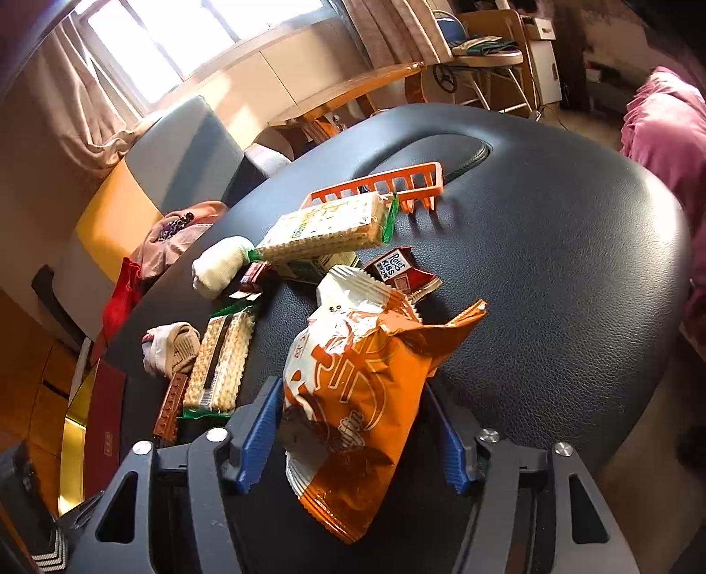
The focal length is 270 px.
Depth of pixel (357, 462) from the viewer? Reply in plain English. The depth at pixel (357, 462) is 95 mm.
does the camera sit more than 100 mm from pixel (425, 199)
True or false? True
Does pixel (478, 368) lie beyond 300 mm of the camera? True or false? False
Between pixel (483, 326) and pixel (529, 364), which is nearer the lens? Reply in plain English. Of the two, pixel (529, 364) and pixel (483, 326), the one nearest the camera is pixel (529, 364).
